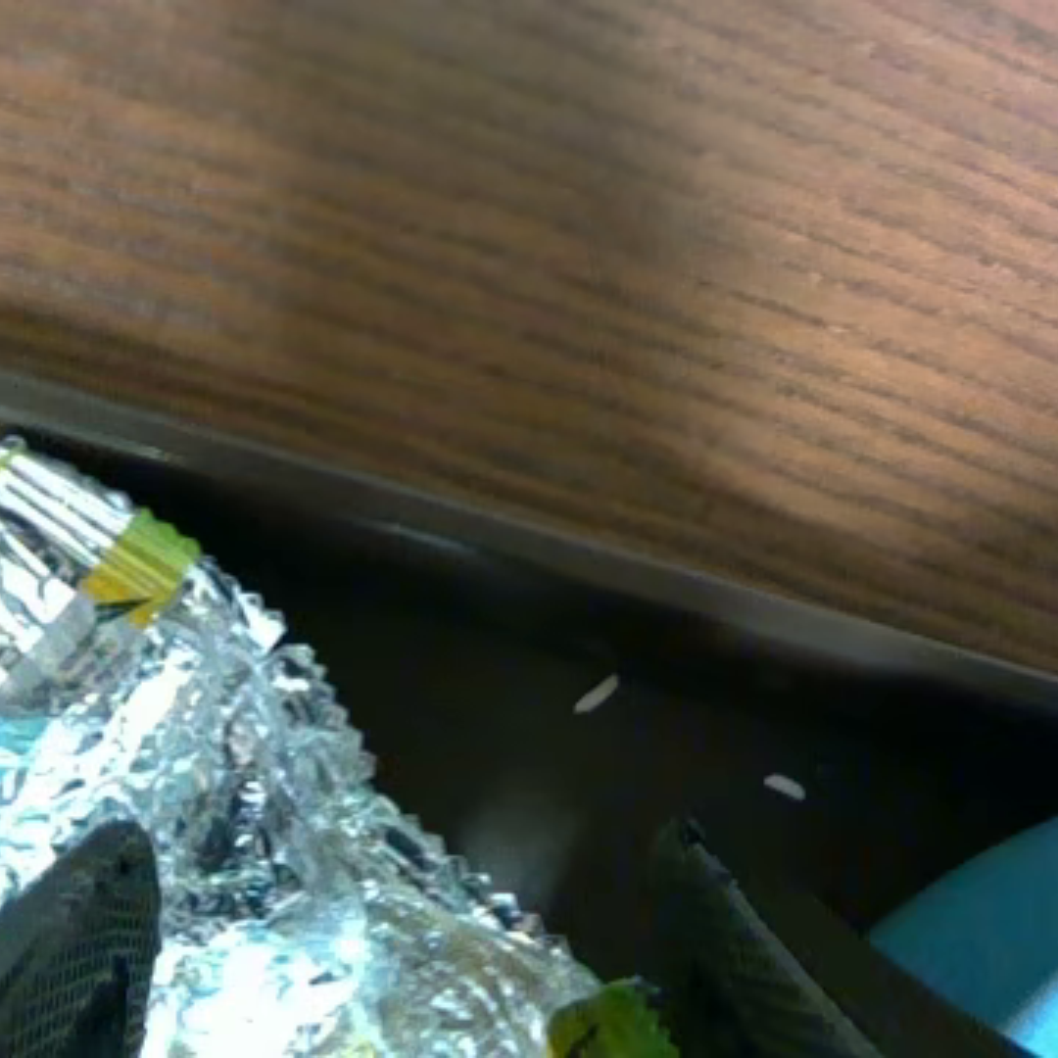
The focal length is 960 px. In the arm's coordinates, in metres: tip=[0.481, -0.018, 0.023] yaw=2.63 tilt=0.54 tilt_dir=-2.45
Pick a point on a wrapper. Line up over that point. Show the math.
Wrapper: pixel (63, 689)
Where the gripper would land: (371, 829)
Offset right in the image: about -0.033 m
Offset up in the image: about 0.017 m
Image right, in the arm's axes = (cos(yaw), sin(yaw)) = (cos(2.63), sin(2.63)) = (-0.872, 0.490)
Image up, in the arm's axes = (-sin(yaw), cos(yaw)) = (-0.490, -0.872)
Move = offset right * image right + offset up * image up = -0.033 * (-0.872, 0.490) + 0.017 * (-0.490, -0.872) = (0.020, -0.031) m
Target = tip + move = (0.481, -0.018) + (0.020, -0.031) = (0.501, -0.049) m
Distance to move = sqrt(0.020^2 + (-0.031)^2) = 0.037 m
Lined up to begin with (within 0.02 m)? 0.037 >= 0.02, so no
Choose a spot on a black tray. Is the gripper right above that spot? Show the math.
Black tray: pixel (468, 615)
Where the gripper would land: (371, 829)
Offset right in the image: about 0.015 m
Offset up in the image: about 0.024 m
Image right, in the arm's axes = (cos(yaw), sin(yaw)) = (cos(2.63), sin(2.63)) = (-0.872, 0.490)
Image up, in the arm's axes = (-sin(yaw), cos(yaw)) = (-0.490, -0.872)
Move = offset right * image right + offset up * image up = 0.015 * (-0.872, 0.490) + 0.024 * (-0.490, -0.872) = (-0.025, -0.014) m
Target = tip + move = (0.481, -0.018) + (-0.025, -0.014) = (0.456, -0.032) m
Distance to move = sqrt((-0.025)^2 + (-0.014)^2) = 0.029 m
Lined up (within 0.02 m)? 0.029 >= 0.02, so no
